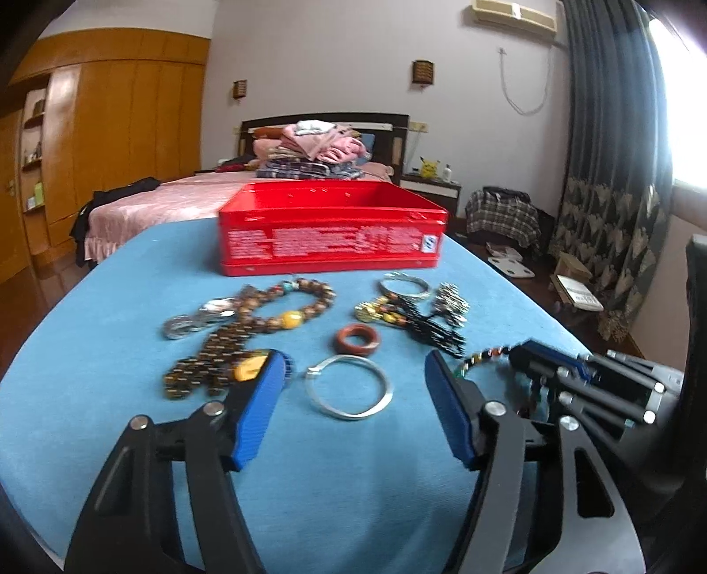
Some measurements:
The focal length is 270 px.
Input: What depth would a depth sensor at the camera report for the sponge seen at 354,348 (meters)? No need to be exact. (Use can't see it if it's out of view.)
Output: can't see it
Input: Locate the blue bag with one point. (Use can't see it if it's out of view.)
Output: can't see it
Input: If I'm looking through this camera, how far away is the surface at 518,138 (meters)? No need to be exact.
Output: about 1.81 m
